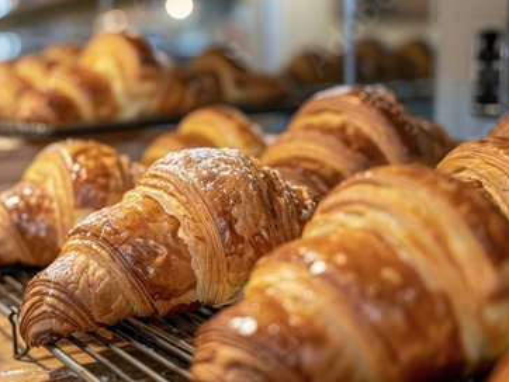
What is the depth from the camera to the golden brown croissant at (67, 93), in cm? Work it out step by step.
Opposite edges: (17, 104), (117, 104)
Actual size parallel to the image plane ≈ 8.4 cm
Apparent size = 117 - 17 = 100 px
Focal length ≈ 1150 px
Depth = focal length × actual size / apparent size = 1150 × 8.4 / 100 = 96.6 cm
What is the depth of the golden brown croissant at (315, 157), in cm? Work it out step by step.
Opposite edges: (261, 157), (368, 165)
Actual size parallel to the image plane ≈ 6.5 cm
Apparent size = √((368 - 261)² + (165 - 157)²) = 107 px
Depth = focal length × actual size / apparent size = 1150 × 6.5 / 107 = 69.9 cm
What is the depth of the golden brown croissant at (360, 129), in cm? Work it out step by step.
Opposite edges: (310, 98), (445, 153)
Actual size parallel to the image plane ≈ 8.8 cm
Apparent size = √((445 - 310)² + (153 - 98)²) = 146 px
Depth = focal length × actual size / apparent size = 1150 × 8.8 / 146 = 69.3 cm
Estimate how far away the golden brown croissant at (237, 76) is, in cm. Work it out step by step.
Opposite edges: (195, 57), (272, 100)
Actual size parallel to the image plane ≈ 8.7 cm
Apparent size = √((272 - 195)² + (100 - 57)²) = 88 px
Depth = focal length × actual size / apparent size = 1150 × 8.7 / 88 = 113.7 cm
